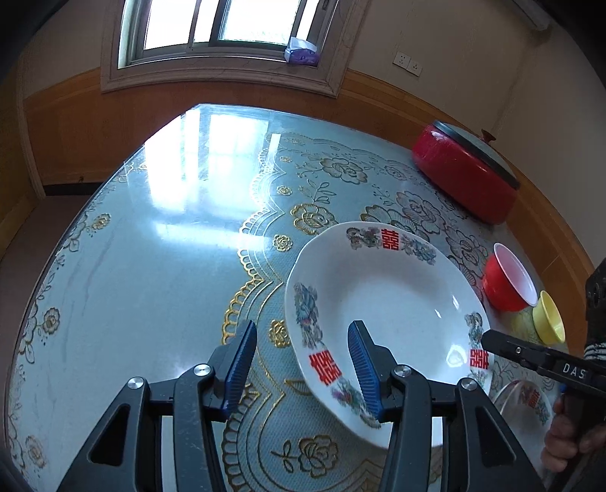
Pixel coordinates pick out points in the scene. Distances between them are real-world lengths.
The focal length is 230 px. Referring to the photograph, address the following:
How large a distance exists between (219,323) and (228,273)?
46mm

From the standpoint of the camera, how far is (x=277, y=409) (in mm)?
133

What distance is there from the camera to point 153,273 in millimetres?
170

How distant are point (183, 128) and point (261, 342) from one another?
44.1 centimetres

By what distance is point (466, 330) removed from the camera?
177 mm

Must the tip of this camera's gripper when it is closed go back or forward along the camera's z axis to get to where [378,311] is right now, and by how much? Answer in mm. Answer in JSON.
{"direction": "forward", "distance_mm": 61}

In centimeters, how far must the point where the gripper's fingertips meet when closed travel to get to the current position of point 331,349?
3.8

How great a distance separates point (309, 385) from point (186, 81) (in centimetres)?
136.0

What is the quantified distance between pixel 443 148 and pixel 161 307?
57.2cm

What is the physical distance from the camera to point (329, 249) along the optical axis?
0.19m

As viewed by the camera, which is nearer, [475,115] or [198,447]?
[198,447]

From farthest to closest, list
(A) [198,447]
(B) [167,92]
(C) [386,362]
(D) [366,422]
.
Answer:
(B) [167,92] → (D) [366,422] → (C) [386,362] → (A) [198,447]

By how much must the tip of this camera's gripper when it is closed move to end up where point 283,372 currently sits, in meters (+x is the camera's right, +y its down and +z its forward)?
(-0.013, 0.042, 0.020)

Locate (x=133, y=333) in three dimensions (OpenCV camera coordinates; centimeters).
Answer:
(-12.6, 5.2, 13.4)

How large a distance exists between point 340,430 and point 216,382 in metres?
0.11

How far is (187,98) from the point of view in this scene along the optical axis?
2.896ft

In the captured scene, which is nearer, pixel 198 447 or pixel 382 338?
pixel 198 447

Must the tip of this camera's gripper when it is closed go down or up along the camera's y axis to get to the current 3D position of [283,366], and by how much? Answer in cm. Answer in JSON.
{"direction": "down", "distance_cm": 3.8}

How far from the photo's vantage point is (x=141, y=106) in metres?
0.84

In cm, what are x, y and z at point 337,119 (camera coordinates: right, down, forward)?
(18.8, -77.1, 106.0)

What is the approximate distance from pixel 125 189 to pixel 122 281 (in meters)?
0.15

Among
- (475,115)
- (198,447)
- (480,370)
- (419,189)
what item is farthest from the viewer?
(475,115)

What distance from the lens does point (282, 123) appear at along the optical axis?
0.47m

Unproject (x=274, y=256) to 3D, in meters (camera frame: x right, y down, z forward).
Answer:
(-0.026, -0.007, 0.215)

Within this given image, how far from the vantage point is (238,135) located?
0.38 meters

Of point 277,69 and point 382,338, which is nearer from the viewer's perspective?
point 382,338

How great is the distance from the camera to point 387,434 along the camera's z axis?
0.10 meters
